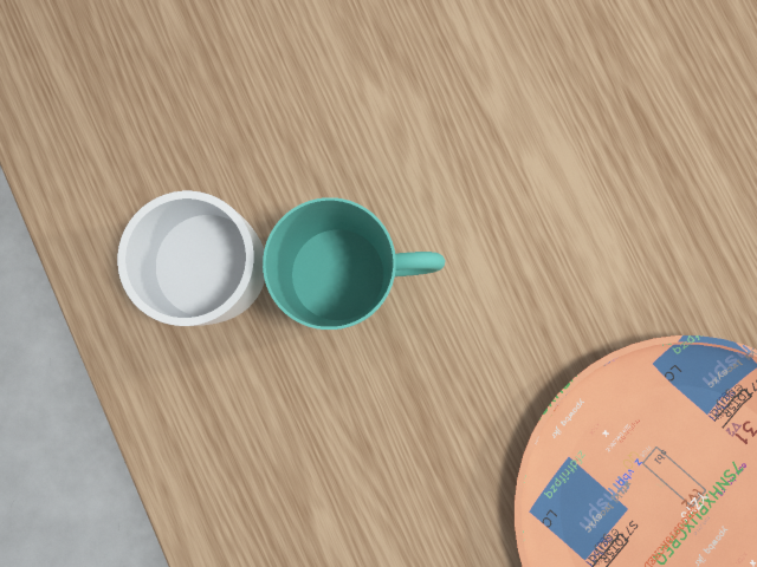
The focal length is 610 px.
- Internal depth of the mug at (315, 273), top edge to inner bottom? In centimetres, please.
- 7.4cm.
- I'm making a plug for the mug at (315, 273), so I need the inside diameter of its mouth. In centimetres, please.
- 6.9cm.
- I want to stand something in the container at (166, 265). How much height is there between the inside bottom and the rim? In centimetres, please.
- 4.5cm.
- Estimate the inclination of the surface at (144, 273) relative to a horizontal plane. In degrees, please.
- 88 degrees.
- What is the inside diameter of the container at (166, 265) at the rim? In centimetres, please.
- 7.0cm.
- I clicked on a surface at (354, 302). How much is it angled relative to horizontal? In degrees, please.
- 0 degrees.
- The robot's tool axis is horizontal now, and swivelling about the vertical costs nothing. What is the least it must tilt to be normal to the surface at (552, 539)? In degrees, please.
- 70 degrees.
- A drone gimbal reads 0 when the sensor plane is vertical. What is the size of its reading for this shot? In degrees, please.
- 86 degrees.
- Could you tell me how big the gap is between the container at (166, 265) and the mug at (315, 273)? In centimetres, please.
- 1.0cm.
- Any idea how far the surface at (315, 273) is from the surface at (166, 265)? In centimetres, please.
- 9.8cm.
